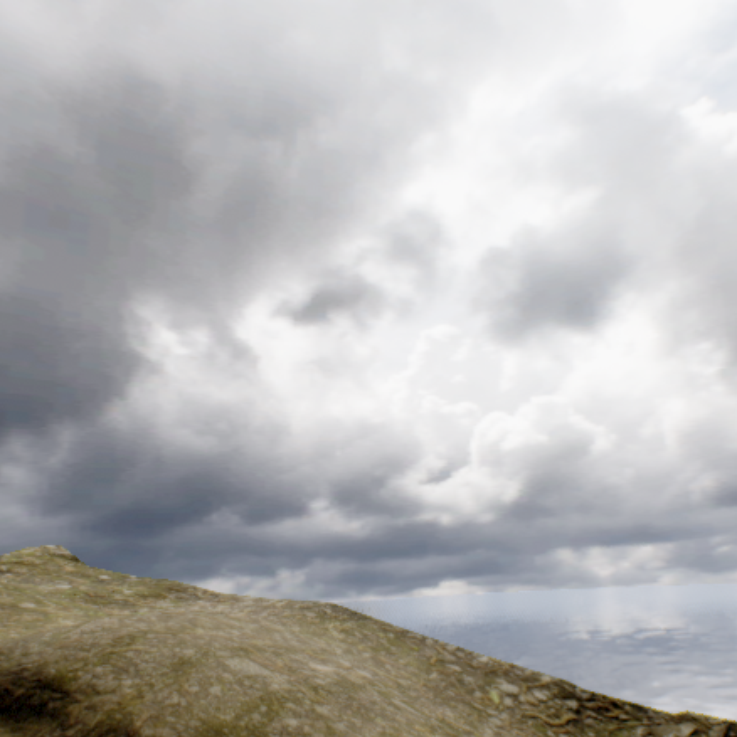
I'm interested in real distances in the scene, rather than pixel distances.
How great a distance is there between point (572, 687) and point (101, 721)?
86.4 ft

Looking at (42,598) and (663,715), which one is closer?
(663,715)

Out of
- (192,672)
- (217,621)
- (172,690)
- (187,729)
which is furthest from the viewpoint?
(217,621)

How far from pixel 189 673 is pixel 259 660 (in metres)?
3.76

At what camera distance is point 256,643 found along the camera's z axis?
2089cm

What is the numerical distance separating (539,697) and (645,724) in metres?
5.05

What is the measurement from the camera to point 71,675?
15501 millimetres

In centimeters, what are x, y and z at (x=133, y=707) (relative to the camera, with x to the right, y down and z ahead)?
(-681, 993, 1382)

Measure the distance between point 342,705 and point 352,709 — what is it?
15.8 inches

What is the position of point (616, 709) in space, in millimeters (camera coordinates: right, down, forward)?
(13034, 18535, 28380)

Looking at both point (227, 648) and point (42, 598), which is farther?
point (42, 598)

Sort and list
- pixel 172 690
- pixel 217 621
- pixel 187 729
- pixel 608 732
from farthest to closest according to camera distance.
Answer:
pixel 608 732, pixel 217 621, pixel 172 690, pixel 187 729

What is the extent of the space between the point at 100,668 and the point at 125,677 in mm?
1132

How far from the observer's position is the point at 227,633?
21.4 metres

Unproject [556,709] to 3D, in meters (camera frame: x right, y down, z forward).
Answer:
(9.71, 18.28, 27.66)

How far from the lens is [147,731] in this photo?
12935 millimetres

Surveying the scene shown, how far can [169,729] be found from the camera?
13099mm

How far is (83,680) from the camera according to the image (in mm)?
15265

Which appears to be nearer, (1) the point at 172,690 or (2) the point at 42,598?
(1) the point at 172,690

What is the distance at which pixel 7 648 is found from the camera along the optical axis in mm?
17816

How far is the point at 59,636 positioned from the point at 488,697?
848 inches

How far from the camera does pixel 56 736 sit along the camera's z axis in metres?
13.0

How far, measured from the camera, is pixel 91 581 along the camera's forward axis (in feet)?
132
